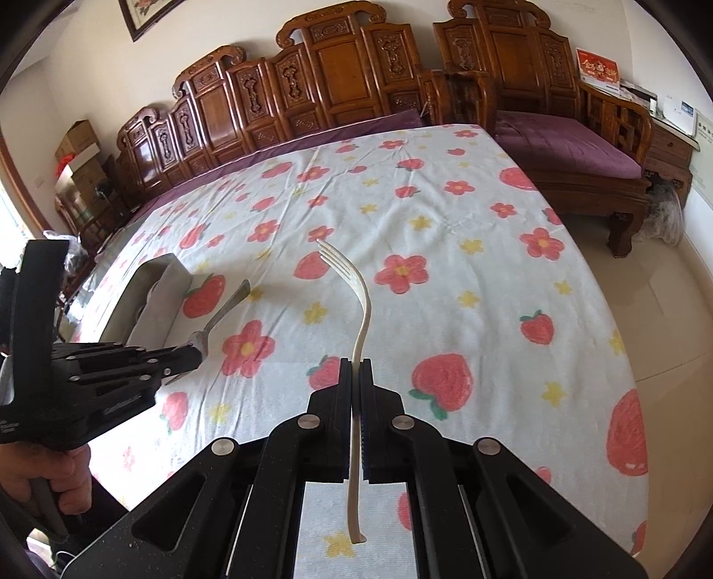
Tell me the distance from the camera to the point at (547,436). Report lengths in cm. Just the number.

14.8

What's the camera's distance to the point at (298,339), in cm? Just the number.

26.3

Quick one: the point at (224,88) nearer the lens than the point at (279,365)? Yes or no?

no

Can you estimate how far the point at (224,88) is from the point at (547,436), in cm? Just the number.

168.7

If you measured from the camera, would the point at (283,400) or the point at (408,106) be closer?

point at (283,400)

